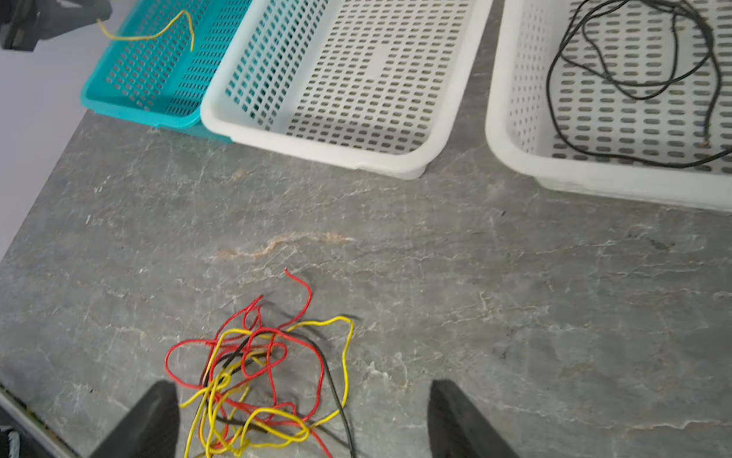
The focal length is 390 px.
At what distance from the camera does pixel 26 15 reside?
0.31m

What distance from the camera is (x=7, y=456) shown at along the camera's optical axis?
42.4 centimetres

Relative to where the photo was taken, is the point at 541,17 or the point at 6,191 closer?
the point at 541,17

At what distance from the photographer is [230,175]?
494 mm

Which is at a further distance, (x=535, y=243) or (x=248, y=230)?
(x=248, y=230)

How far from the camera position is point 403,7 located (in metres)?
0.49

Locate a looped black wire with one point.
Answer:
[551,84]

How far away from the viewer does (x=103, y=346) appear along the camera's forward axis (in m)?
0.46

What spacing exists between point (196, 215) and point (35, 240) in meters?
0.33

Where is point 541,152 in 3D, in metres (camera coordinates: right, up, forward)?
(0.155, 0.068, 0.381)

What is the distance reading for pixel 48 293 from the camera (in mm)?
521

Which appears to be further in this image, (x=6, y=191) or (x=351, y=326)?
(x=6, y=191)

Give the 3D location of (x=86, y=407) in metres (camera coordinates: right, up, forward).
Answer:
(-0.330, -0.197, 0.443)

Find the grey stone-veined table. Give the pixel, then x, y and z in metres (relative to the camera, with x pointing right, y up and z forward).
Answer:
(585, 295), at (0.167, -0.046, 0.350)

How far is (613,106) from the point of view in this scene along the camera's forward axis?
1.252 ft

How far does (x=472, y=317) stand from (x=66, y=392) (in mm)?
480

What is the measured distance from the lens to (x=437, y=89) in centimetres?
44.4

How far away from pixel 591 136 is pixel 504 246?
0.12m

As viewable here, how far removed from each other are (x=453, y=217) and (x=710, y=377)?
0.19 m
